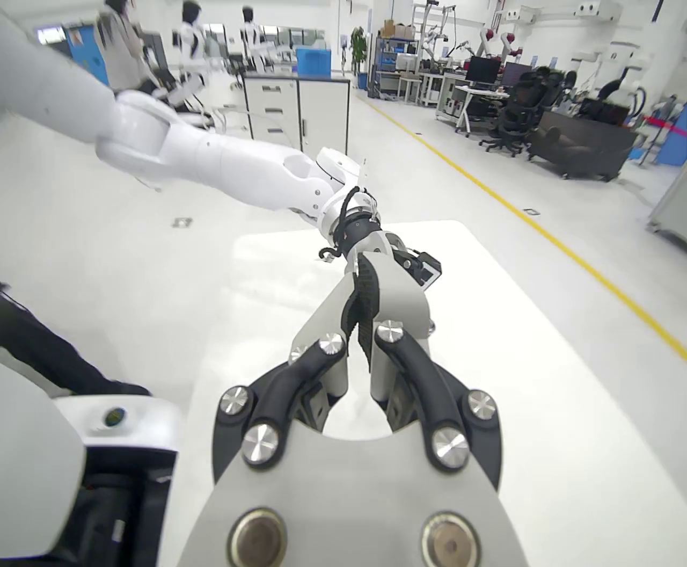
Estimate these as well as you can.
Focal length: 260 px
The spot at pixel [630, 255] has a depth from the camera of 1.97 m.
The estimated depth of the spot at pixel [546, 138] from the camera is 3.43 m.
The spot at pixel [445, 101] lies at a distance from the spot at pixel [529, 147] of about 2.15 m.
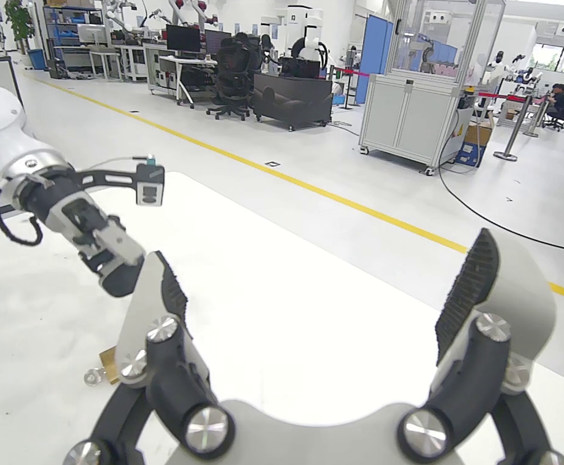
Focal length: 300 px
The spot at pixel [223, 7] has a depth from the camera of 6.59 m.
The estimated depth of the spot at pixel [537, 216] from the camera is 2.31 m.
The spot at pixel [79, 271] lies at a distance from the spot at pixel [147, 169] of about 0.25 m.
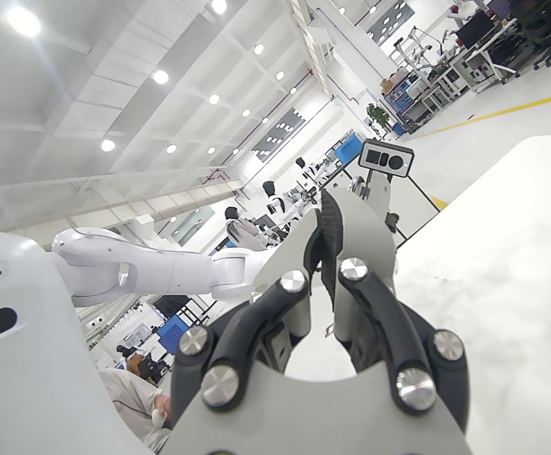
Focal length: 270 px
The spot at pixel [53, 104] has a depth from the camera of 3.20 m.
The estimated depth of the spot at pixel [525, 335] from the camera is 0.24 m.
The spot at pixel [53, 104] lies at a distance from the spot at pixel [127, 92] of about 0.88 m.
